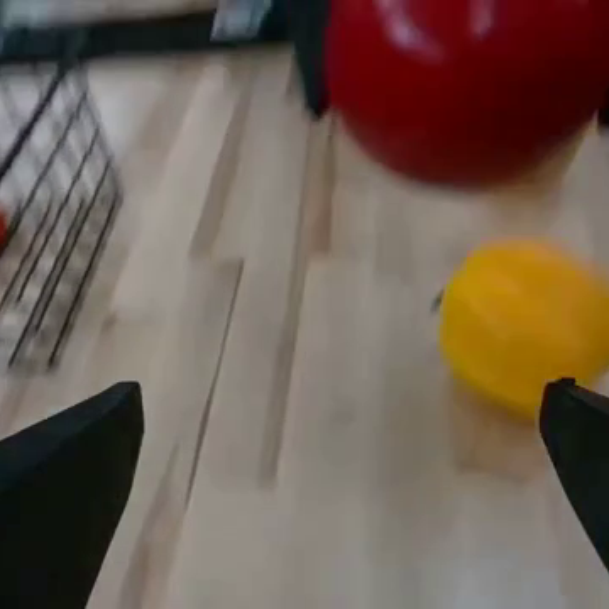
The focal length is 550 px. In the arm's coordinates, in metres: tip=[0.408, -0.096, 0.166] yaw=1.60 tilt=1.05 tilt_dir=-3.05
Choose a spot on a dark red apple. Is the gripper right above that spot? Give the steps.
Dark red apple: pixel (472, 78)
Spot straight below the gripper: (364, 603)
Gap right in the picture ≈ 0.028 m
Gap up in the picture ≈ 0.043 m
Picture right, in the arm's axes = (cos(yaw), sin(yaw)) = (cos(1.60), sin(1.60)) = (-0.029, 1.000)
Picture up, in the arm's axes = (-sin(yaw), cos(yaw)) = (-1.000, -0.029)
Move = gap right × picture right + gap up × picture up = 0.028 × (-0.029, 1.000) + 0.043 × (-1.000, -0.029) = (-0.044, 0.027) m
Target = tip + move = (0.408, -0.096) + (-0.044, 0.027) = (0.364, -0.069) m
Length of the move = √((-0.044)² + 0.027²) = 0.052 m
Lined up (within 0.02 m)? 0.052 ≥ 0.02, so no
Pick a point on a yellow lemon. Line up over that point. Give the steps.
Yellow lemon: pixel (533, 310)
Spot straight below the gripper: (364, 603)
Gap right in the picture ≈ 0.083 m
Gap up in the picture ≈ 0.098 m
Picture right, in the arm's axes = (cos(yaw), sin(yaw)) = (cos(1.60), sin(1.60)) = (-0.029, 1.000)
Picture up, in the arm's axes = (-sin(yaw), cos(yaw)) = (-1.000, -0.029)
Move = gap right × picture right + gap up × picture up = 0.083 × (-0.029, 1.000) + 0.098 × (-1.000, -0.029) = (-0.100, 0.080) m
Target = tip + move = (0.408, -0.096) + (-0.100, 0.080) = (0.308, -0.016) m
Length of the move = √((-0.100)² + 0.080²) = 0.128 m
Lined up before moving (within 0.02 m)? 0.128 ≥ 0.02, so no
